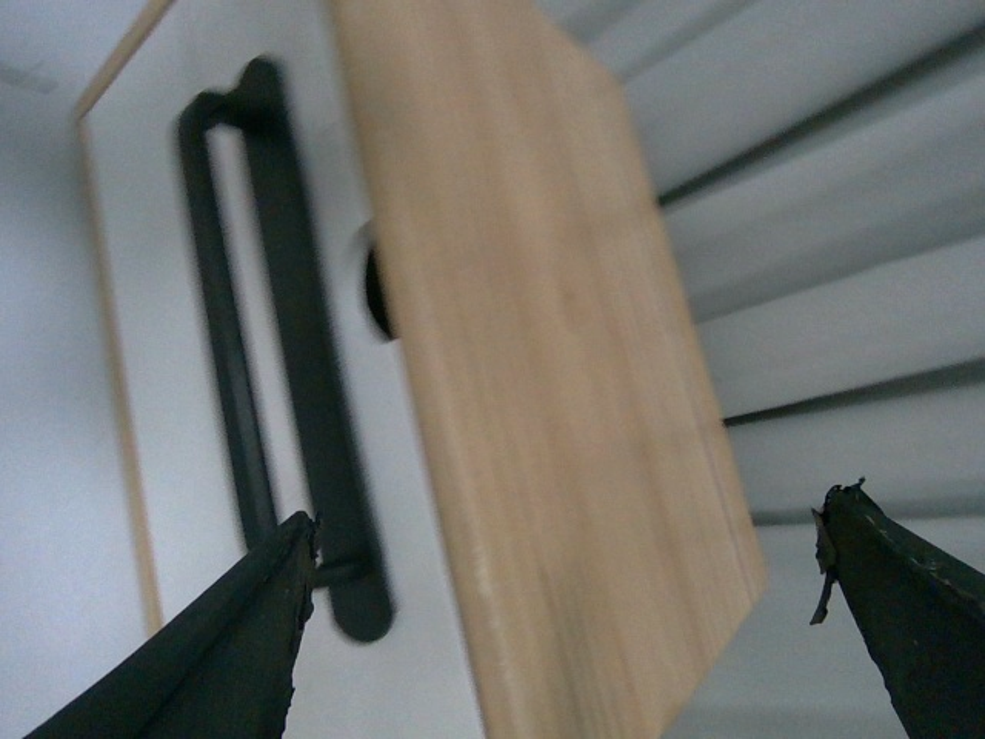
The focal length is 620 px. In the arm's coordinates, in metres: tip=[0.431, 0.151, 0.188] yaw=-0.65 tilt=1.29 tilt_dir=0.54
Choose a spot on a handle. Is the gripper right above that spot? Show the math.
Handle: pixel (294, 341)
Spot straight below the gripper: (316, 568)
Offset right in the image ≈ 0.009 m (measured parallel to the ground, though from here the point appears left of the landing spot)
Offset up in the image ≈ 0.084 m
Image right, in the arm's axes = (cos(yaw), sin(yaw)) = (cos(-0.65), sin(-0.65)) = (0.796, -0.605)
Image up, in the arm's axes = (-sin(yaw), cos(yaw)) = (0.605, 0.796)
Move = offset right × image right + offset up × image up = 0.009 × (0.796, -0.605) + 0.084 × (0.605, 0.796) = (0.058, 0.061) m
Goal = tip + move = (0.431, 0.151) + (0.058, 0.061) = (0.489, 0.212) m
Distance to move = √(0.058² + 0.061²) = 0.084 m
Lined up (within 0.02 m)? 0.084 ≥ 0.02, so no
